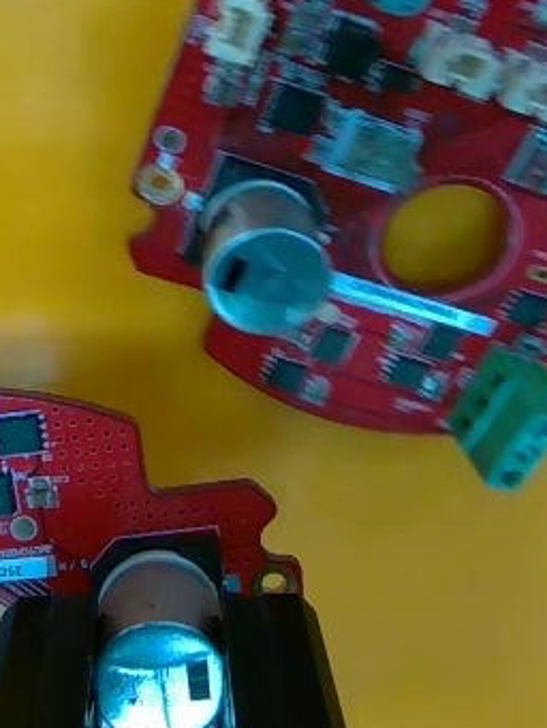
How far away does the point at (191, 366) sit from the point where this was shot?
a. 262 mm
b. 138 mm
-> b.
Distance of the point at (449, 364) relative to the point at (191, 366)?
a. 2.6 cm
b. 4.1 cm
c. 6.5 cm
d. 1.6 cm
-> b.
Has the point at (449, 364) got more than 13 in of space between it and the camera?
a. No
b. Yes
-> a.
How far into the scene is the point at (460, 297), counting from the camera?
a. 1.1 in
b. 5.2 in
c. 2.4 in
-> b.
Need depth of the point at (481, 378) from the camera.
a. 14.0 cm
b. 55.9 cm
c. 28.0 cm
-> a.
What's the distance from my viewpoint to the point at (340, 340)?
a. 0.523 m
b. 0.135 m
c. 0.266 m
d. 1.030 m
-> b.
